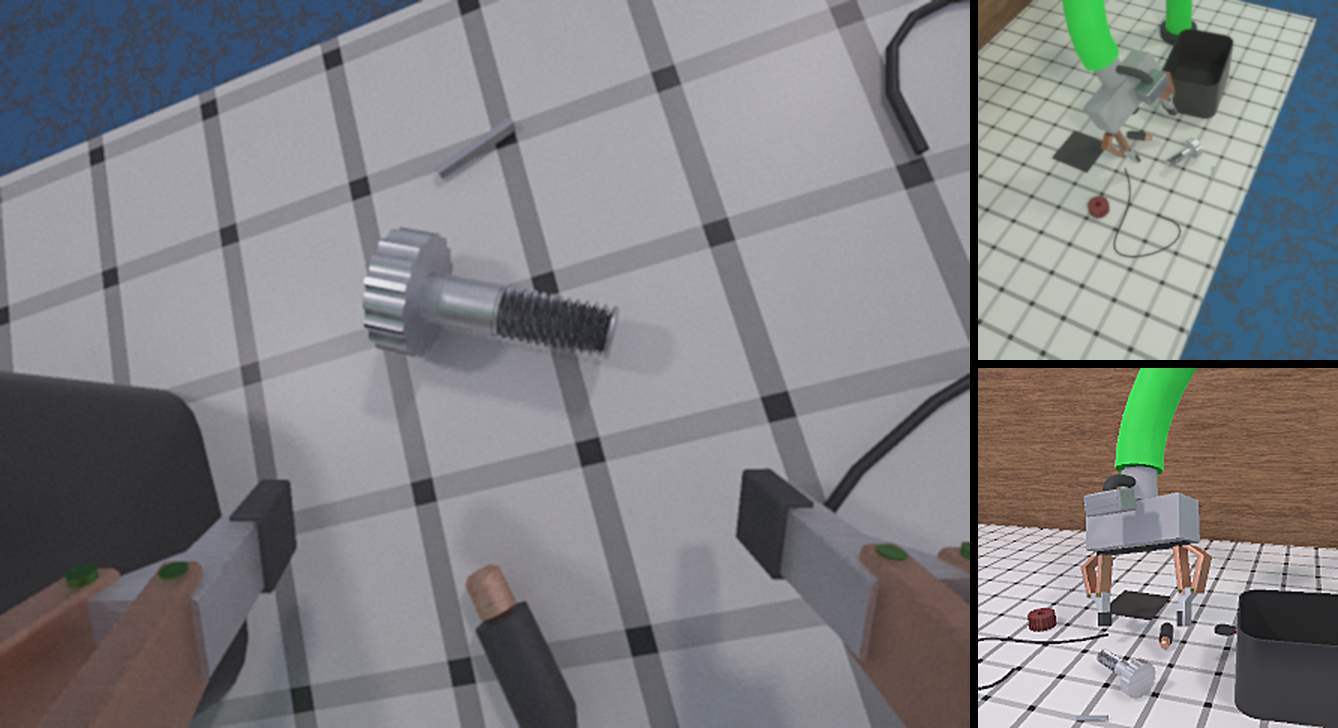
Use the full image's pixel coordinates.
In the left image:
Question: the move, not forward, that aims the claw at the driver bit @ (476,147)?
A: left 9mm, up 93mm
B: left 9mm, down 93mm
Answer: A

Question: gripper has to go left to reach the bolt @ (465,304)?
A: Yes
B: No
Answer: A

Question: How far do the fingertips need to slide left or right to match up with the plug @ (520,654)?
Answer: Right 2mm

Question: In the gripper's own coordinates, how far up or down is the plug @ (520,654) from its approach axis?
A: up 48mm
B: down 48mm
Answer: B

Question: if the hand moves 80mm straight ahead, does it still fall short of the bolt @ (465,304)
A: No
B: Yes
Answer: A

